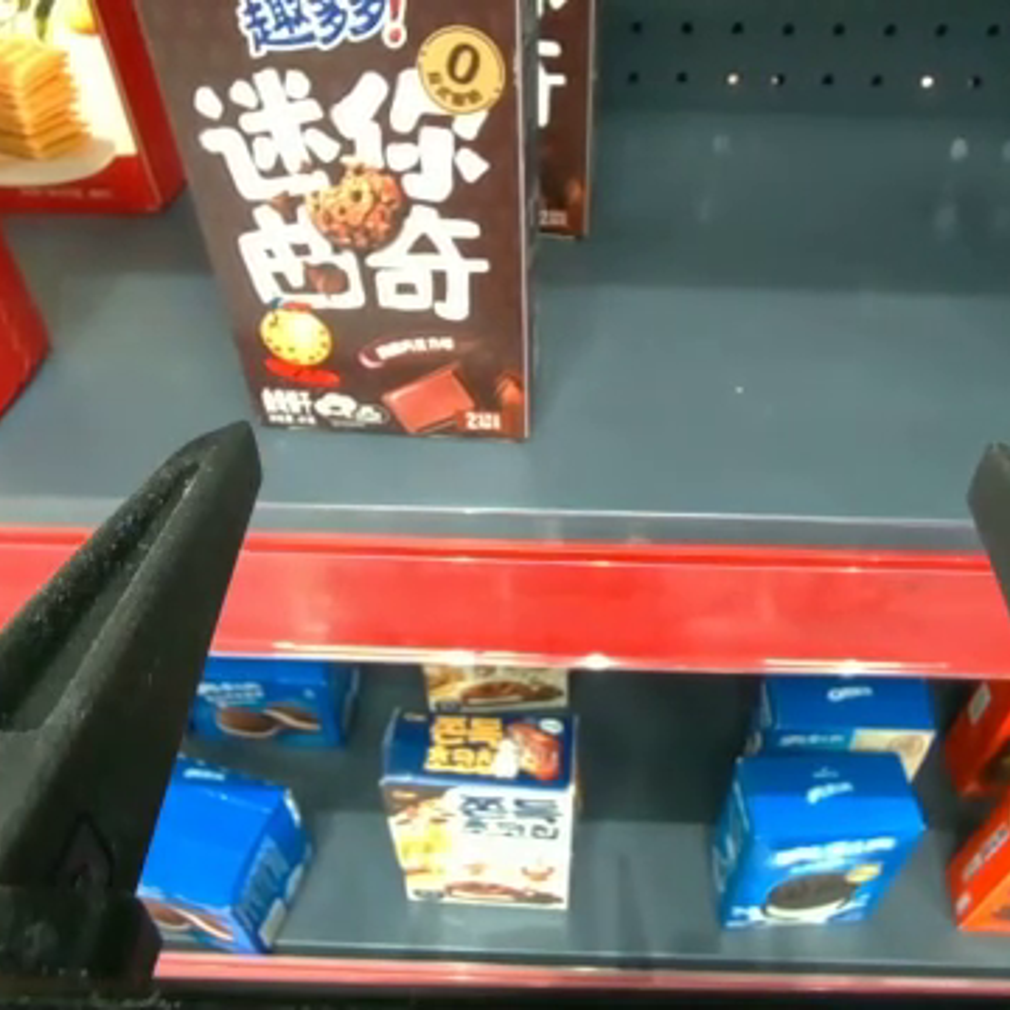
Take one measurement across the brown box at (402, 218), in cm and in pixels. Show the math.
Real size ≈ 9.4 cm
Opposite edges: (200, 218), (531, 218)
Size in the image = 531 − 200 = 331 px
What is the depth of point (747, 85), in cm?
45.0
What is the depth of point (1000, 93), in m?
0.451
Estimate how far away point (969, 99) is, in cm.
45.1
